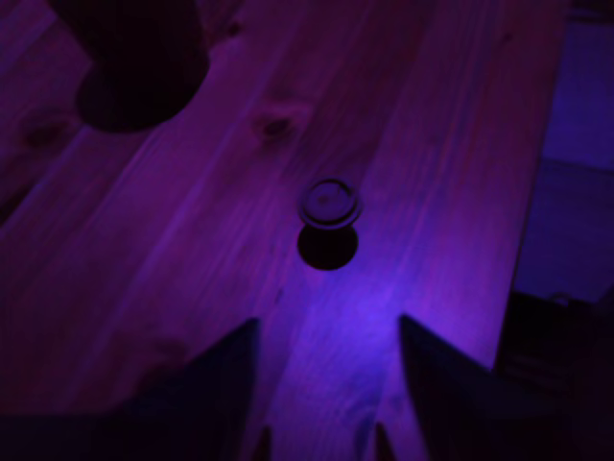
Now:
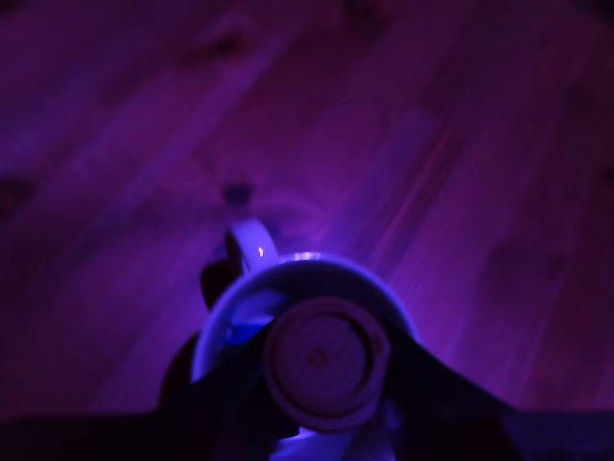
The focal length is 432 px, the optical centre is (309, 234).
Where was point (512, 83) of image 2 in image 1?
out of view
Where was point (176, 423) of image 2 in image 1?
on the gripper
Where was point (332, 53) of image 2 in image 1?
out of view
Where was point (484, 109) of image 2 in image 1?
out of view
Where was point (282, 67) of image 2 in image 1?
out of view
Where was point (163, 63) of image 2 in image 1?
out of view
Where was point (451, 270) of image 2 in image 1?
out of view
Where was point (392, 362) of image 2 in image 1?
on the gripper
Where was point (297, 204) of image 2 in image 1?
out of view
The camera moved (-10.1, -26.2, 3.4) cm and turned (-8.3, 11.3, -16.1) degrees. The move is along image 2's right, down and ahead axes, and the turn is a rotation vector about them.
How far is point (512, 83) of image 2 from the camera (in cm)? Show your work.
Match in image 1: out of view, so can't triangulate
Depth by eye ≈ 33.0 cm
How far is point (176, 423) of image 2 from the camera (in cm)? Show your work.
Match in image 1: it moves with the camera, so can't triangulate
Depth by eye ≈ 5.7 cm
